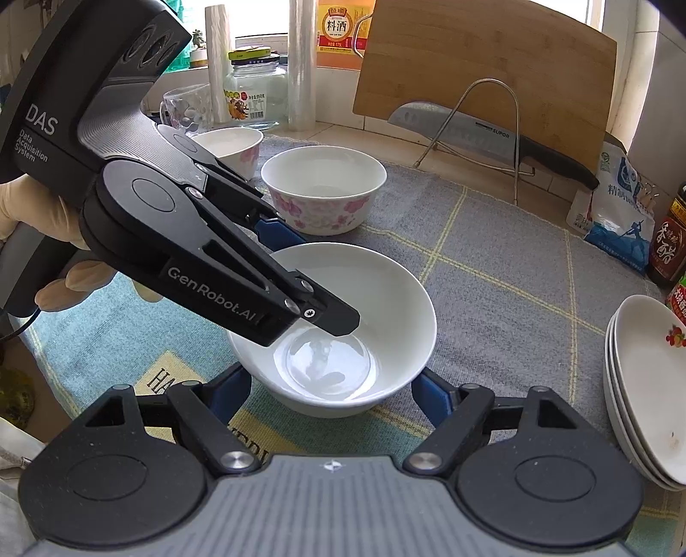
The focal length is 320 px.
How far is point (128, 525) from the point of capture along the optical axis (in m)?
0.033

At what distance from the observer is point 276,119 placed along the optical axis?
470 millimetres

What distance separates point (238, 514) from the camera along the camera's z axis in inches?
1.63

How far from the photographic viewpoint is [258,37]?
53.8 cm

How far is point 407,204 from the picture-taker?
31.9 centimetres

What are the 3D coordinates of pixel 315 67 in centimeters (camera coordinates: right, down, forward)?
(-2.5, -35.0, 40.7)

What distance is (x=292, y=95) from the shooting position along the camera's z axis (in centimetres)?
43.6

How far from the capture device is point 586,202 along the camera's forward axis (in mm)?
315

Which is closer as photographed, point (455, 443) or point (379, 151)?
point (455, 443)

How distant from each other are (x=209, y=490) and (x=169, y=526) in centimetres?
1.2

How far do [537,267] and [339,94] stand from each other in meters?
0.409

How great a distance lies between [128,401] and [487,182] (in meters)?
0.440

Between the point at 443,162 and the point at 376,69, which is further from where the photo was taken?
the point at 443,162

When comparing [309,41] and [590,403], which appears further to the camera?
[309,41]

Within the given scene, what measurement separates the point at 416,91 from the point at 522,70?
0.149 meters

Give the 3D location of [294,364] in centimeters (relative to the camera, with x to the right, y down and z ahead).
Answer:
(-1.8, 3.4, 14.7)

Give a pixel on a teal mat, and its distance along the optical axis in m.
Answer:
(99,334), 0.195 m

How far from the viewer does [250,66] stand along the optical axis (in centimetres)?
39.4
